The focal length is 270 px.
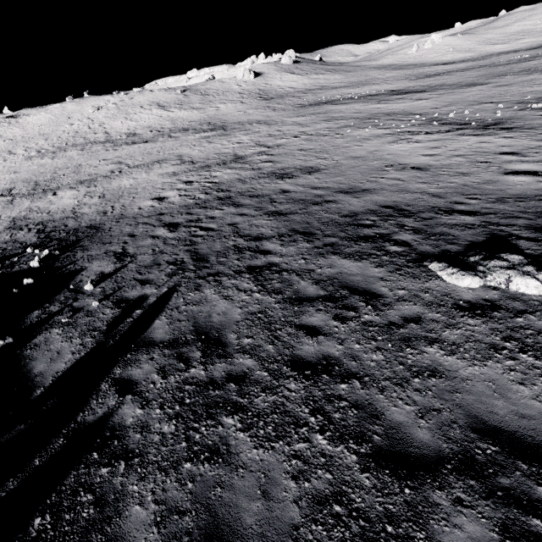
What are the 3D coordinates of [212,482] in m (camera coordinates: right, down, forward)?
(-0.85, 3.07, 3.94)

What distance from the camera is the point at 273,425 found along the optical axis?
4.54 metres

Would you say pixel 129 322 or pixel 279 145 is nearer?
pixel 129 322

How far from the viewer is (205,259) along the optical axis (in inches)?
386

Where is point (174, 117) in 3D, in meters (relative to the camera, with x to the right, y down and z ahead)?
(-16.17, -25.86, 45.59)

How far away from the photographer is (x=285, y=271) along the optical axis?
8.52 meters

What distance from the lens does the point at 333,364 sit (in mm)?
5461

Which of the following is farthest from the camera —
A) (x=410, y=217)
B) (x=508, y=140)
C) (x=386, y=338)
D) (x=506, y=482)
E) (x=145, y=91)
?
(x=145, y=91)

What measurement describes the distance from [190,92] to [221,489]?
67.4m

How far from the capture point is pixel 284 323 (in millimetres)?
6645

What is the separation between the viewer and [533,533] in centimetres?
313

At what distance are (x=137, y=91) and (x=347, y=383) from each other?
71389 millimetres

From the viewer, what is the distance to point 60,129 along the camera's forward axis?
46.1m

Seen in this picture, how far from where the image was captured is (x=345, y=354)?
18.5ft

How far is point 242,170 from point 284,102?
1331 inches

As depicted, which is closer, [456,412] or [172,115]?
[456,412]

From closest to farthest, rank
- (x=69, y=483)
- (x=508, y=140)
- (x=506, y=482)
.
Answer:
1. (x=506, y=482)
2. (x=69, y=483)
3. (x=508, y=140)

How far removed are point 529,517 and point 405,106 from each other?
36198 millimetres

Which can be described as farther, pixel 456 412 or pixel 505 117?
pixel 505 117

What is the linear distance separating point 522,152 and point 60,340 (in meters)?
22.0

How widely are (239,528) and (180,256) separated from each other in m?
8.41

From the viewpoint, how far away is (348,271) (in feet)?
26.5

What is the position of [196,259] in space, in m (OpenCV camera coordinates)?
(-2.74, -0.42, 9.90)
